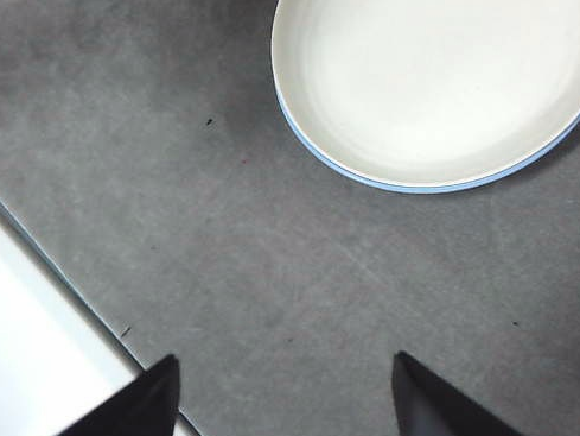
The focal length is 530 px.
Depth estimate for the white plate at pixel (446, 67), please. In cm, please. 34.8
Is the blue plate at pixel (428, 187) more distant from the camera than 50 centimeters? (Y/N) N.
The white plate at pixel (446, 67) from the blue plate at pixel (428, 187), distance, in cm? 8.8
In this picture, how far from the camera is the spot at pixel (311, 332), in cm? 32.6
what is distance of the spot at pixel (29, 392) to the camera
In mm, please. 357
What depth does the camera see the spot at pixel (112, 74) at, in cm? 41.9
